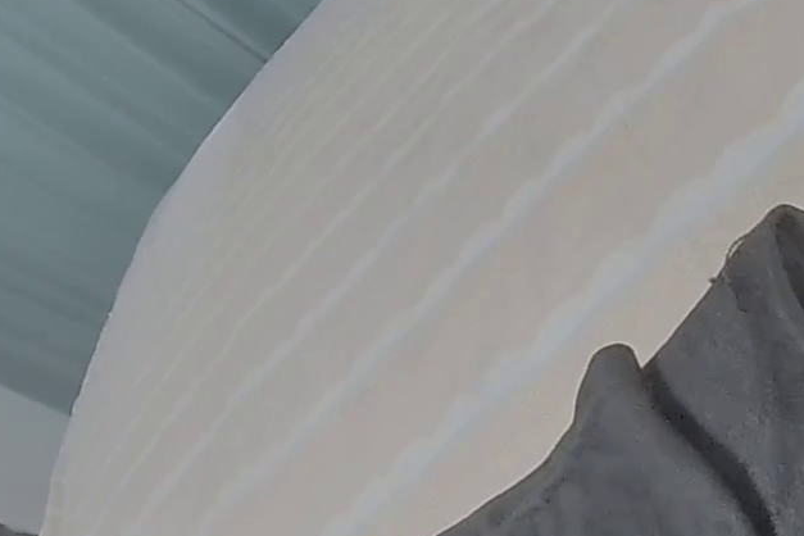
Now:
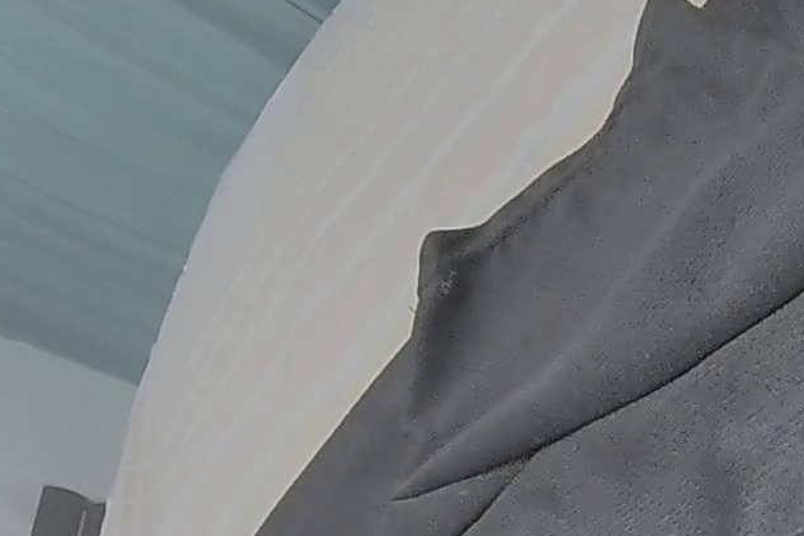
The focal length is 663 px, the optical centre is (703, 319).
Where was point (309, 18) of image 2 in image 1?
[252, 57]
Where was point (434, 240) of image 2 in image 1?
out of view
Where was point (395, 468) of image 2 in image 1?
out of view
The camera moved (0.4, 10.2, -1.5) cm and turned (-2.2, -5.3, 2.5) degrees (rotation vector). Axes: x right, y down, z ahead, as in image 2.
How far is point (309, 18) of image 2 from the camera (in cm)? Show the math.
Same point in image 1: (252, 57)
Lens distortion: too large to triangulate
Estimated depth: about 133.7 cm
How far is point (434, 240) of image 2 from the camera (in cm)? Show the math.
Same point in image 1: out of view, so can't triangulate
Estimated depth: about 20.2 cm
